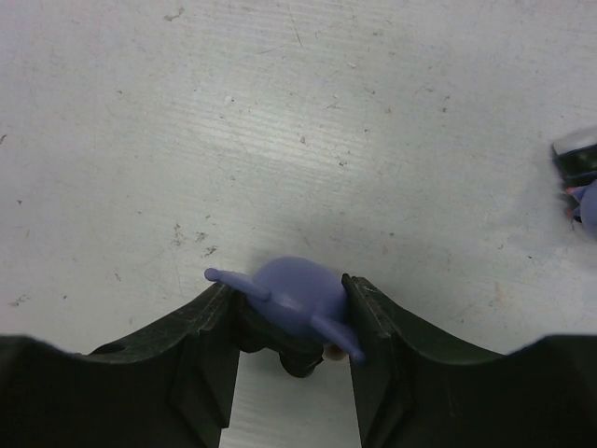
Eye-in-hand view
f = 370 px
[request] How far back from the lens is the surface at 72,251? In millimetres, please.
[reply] about 173 millimetres
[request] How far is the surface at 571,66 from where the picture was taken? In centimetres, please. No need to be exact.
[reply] about 16 centimetres
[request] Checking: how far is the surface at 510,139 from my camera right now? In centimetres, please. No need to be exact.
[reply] about 16 centimetres
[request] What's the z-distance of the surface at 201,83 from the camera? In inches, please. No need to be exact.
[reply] about 7 inches
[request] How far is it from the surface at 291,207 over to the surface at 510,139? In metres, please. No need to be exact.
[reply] about 0.10 metres
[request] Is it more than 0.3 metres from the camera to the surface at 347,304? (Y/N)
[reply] N
